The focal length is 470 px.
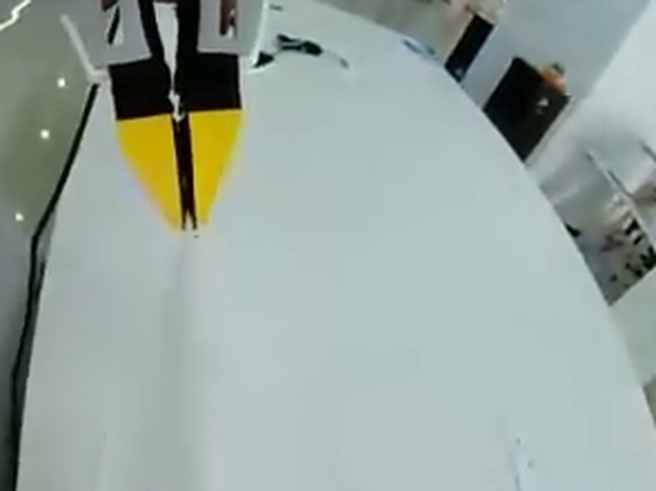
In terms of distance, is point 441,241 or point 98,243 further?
point 441,241

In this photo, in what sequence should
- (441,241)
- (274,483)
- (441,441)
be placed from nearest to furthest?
(274,483) < (441,441) < (441,241)

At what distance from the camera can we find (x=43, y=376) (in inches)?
13.32

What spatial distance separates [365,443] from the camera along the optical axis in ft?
1.497

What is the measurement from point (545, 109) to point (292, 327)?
2.600 metres

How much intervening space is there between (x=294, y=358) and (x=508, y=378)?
0.354m

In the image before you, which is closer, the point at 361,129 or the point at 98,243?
the point at 98,243

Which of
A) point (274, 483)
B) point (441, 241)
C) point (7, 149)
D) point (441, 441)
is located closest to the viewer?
point (274, 483)

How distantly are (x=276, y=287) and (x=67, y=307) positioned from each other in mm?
237

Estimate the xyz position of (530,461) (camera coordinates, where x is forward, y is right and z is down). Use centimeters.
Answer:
(56.3, 30.0, 27.6)

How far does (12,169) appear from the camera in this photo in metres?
1.765

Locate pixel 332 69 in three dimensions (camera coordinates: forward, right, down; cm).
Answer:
(112.8, 3.2, -43.9)

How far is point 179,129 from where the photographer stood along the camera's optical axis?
0.522ft

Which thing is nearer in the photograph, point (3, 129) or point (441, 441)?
point (441, 441)

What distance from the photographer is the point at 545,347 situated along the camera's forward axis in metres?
0.755

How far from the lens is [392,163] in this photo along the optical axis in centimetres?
89.9

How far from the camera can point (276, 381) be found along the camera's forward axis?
1.492 ft

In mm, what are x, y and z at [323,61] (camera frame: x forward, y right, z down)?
(1146, 12, -471)

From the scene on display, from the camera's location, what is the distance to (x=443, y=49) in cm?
499.1

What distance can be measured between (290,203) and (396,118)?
53.1 cm

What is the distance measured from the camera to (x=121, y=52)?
0.143 m

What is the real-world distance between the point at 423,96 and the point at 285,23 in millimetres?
443

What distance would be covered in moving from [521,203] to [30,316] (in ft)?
3.585
